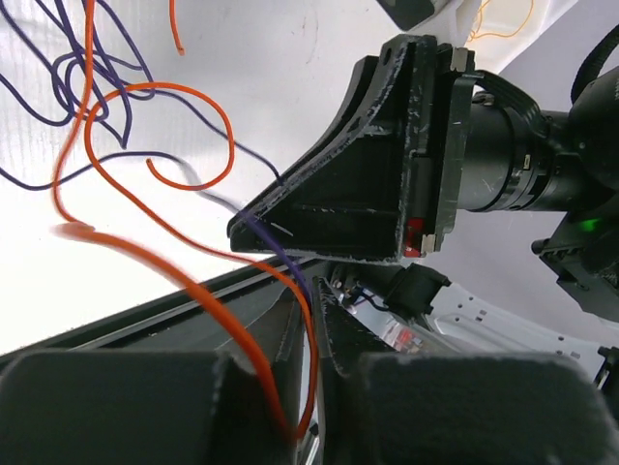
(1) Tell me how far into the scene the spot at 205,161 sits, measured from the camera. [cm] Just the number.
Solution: 29.4
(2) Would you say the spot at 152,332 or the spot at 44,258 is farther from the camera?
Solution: spot at 152,332
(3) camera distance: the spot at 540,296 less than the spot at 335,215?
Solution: No.
